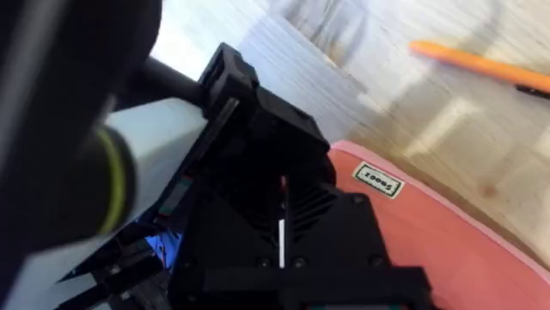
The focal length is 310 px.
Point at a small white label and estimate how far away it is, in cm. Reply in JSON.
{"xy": [388, 184], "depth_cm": 24.2}
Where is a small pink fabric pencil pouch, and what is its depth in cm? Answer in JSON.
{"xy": [485, 276], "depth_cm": 19.9}
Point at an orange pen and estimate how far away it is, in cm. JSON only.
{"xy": [531, 82], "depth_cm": 21.8}
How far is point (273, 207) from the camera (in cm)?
13.7
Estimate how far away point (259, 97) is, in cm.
19.2
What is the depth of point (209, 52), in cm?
36.0
